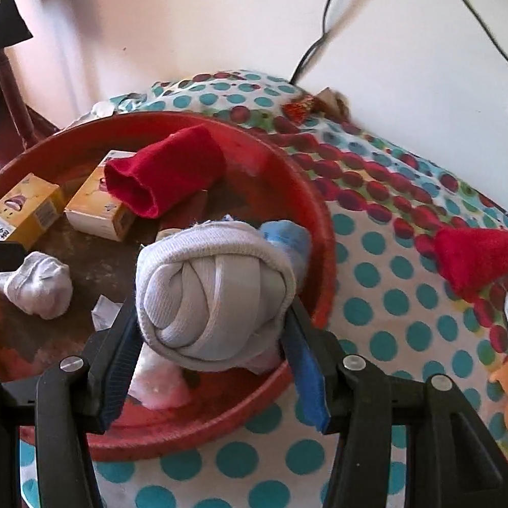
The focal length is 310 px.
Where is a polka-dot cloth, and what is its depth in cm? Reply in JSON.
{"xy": [391, 285], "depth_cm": 22.0}
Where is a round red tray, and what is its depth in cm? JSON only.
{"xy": [320, 234], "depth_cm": 21.3}
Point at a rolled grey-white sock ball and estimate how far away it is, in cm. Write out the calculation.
Position in the image: (213, 285)
Endpoints: (136, 299), (295, 292)
Apparent size = sqrt((295 - 136)**2 + (299 - 292)**2) = 159 px
Real size ~ 5.4 cm
Depth = focal length * real size / apparent size = 310 * 5.4 / 159 = 10.5 cm
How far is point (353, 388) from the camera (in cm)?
6.7
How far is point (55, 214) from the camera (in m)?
0.269
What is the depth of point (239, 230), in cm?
10.9
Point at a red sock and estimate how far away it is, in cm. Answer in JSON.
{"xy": [478, 257], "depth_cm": 18.7}
